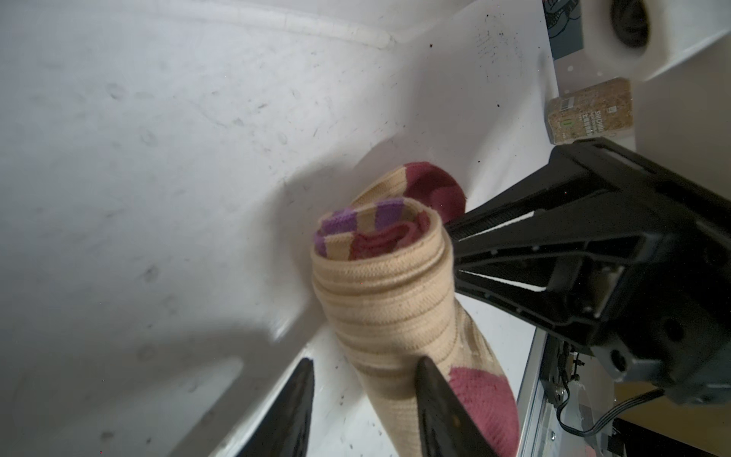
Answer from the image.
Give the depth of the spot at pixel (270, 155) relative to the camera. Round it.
0.09 m
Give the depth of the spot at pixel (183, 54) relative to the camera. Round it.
0.08 m
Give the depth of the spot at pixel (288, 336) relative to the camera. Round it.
0.10 m
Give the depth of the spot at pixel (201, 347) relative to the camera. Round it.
0.08 m
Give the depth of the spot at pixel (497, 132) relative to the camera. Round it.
0.24 m
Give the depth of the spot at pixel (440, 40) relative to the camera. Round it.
0.18 m
